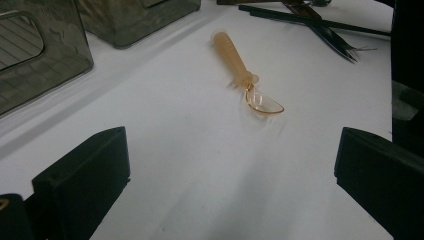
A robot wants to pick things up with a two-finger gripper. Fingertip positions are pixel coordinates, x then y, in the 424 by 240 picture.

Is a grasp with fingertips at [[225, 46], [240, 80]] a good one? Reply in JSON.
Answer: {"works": false, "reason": "too_narrow"}

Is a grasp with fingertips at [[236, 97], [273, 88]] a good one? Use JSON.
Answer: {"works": false, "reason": "slips"}

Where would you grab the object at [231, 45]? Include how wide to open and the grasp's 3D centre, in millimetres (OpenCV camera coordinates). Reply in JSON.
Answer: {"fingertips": [[218, 68], [249, 65]], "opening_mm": 36, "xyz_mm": [23, -57, 229]}

